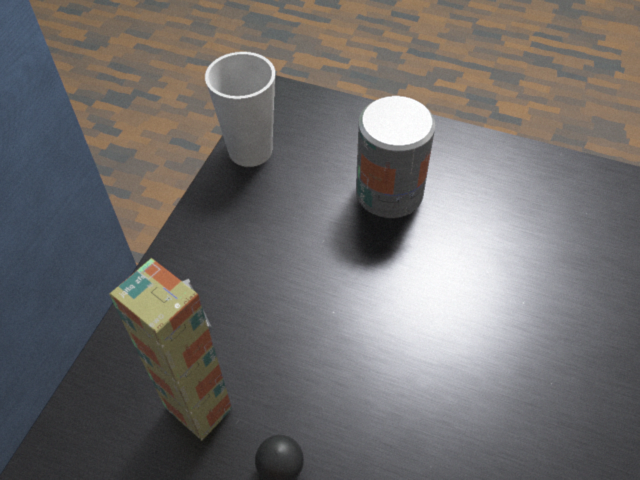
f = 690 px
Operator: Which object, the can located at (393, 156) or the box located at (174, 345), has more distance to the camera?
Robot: the can
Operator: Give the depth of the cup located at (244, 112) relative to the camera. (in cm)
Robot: 70.2 cm
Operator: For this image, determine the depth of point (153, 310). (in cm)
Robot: 44.7 cm
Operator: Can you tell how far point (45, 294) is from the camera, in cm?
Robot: 119.2 cm
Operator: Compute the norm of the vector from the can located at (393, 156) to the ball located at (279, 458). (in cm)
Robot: 29.3 cm
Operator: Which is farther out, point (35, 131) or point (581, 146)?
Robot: point (581, 146)
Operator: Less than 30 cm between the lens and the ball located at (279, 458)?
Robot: no
